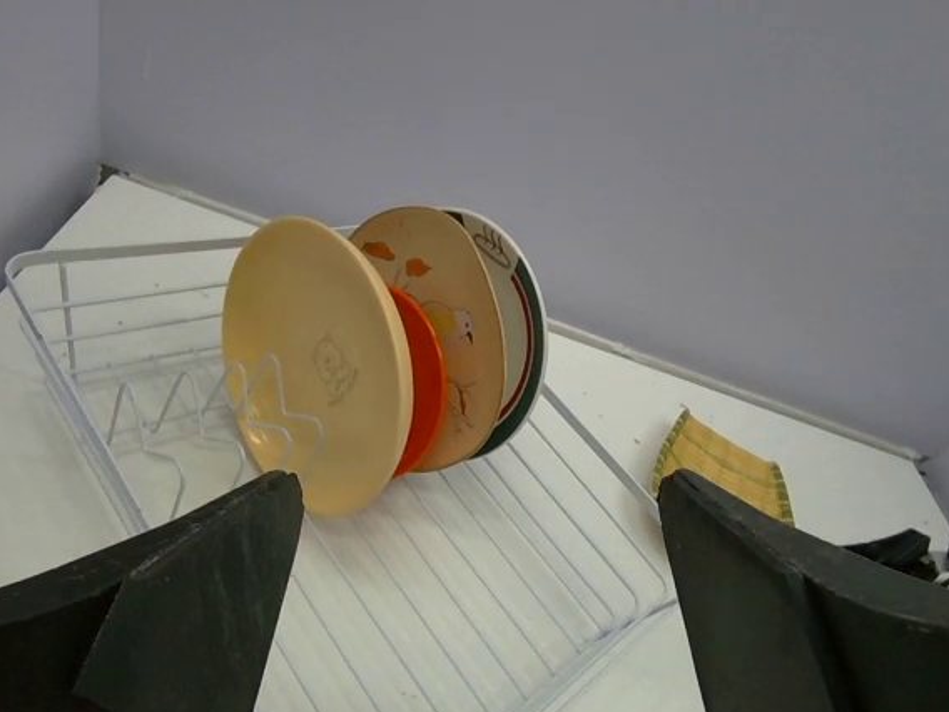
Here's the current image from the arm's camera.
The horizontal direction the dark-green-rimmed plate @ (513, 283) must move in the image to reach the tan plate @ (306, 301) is left.
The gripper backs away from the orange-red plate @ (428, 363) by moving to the right.
